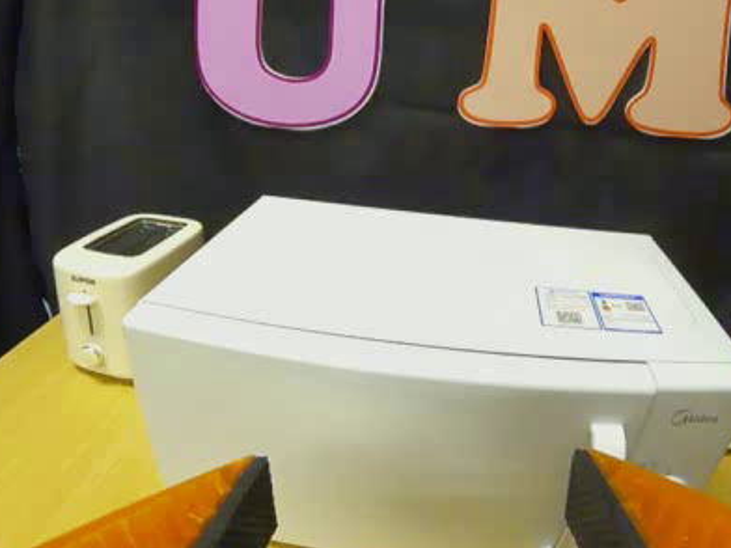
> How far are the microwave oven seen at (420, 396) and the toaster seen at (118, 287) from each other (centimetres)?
Looks like 40.3 centimetres.
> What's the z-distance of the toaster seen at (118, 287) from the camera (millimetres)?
Depth: 596 millimetres.
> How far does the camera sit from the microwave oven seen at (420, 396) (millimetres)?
Somewhere near 323 millimetres.
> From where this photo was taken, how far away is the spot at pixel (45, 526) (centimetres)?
Looks like 41.3 centimetres.
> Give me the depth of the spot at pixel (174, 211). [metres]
I'd estimate 0.814 metres.
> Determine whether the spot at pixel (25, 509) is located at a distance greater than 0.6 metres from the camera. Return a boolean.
false
